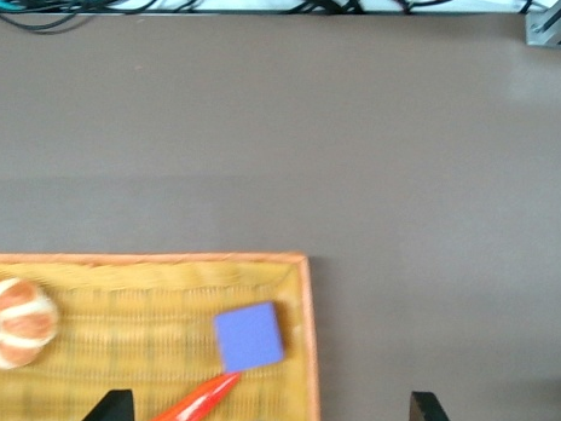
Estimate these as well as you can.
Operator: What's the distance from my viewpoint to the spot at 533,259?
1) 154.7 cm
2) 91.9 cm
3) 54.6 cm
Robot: 3
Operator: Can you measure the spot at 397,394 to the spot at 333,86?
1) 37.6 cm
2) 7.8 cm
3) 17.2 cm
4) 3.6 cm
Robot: 1
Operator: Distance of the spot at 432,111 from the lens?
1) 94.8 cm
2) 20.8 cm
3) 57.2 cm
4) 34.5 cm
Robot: 3
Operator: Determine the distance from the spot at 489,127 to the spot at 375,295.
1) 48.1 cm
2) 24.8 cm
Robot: 2
